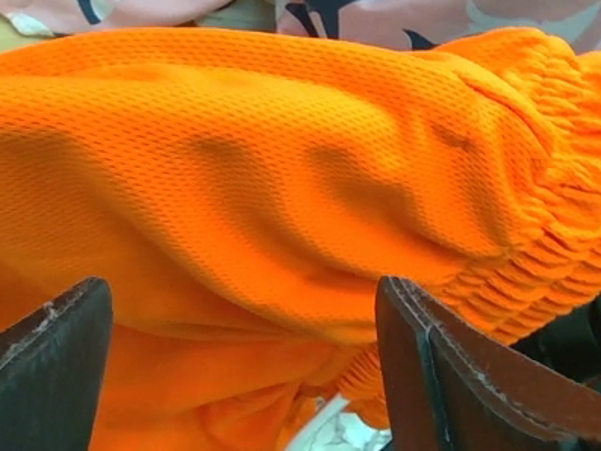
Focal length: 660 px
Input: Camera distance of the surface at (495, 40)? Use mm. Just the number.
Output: 168
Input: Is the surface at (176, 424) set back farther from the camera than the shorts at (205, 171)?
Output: Yes
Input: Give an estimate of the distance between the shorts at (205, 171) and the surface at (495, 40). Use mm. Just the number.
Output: 87
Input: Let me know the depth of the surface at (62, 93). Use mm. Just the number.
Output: 120
